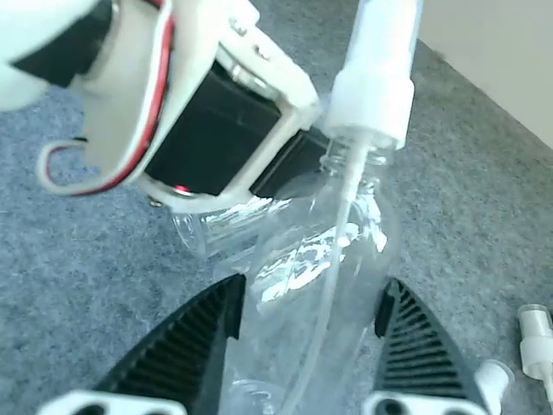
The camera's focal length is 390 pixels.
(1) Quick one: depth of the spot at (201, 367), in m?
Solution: ~0.089m
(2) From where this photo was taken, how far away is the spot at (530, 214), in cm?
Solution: ~33.2cm
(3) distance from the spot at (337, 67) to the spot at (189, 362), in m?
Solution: ~0.355m
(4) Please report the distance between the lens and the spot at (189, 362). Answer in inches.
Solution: ~3.5in
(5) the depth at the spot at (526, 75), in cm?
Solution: ~39.8cm
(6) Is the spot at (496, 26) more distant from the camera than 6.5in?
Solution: Yep
